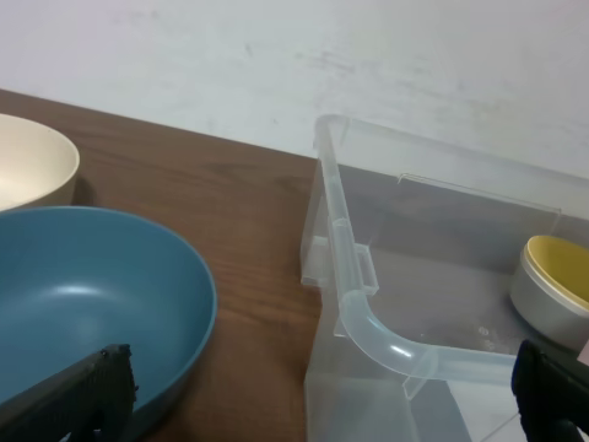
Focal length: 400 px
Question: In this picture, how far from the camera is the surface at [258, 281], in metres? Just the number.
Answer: 0.352

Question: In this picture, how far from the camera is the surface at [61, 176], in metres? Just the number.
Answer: 0.359

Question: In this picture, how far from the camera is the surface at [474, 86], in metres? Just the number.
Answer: 0.540

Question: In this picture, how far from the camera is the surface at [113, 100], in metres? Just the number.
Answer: 0.554

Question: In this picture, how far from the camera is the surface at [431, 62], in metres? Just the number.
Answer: 0.523

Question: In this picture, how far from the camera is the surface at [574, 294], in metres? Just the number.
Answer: 0.348

